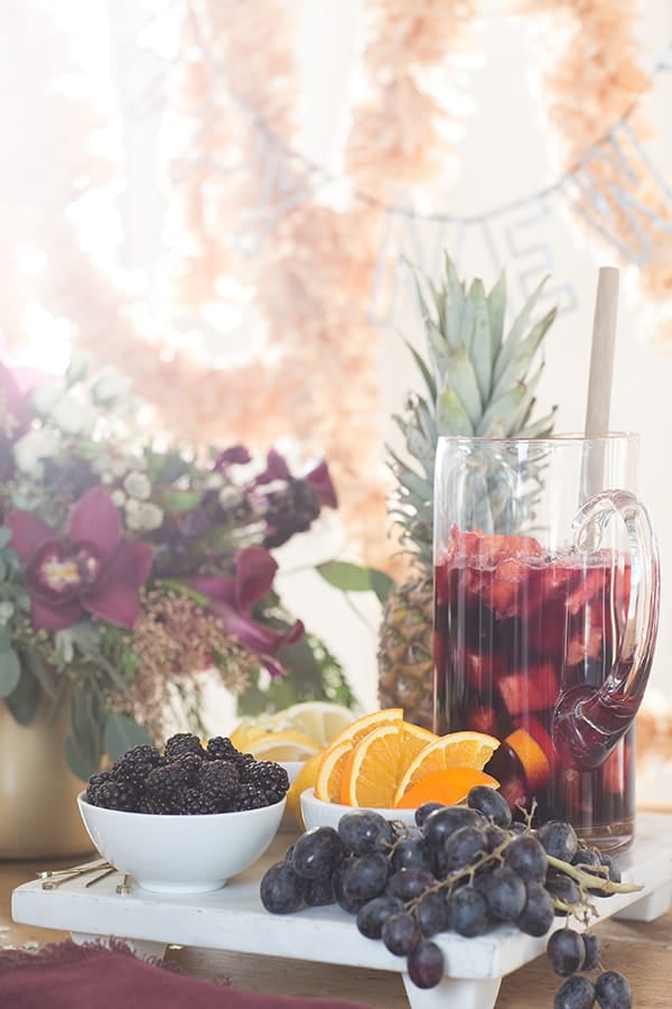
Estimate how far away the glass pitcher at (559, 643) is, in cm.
131.0
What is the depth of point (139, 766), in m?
1.23
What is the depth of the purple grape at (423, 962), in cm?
111.8
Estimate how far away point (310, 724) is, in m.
1.53
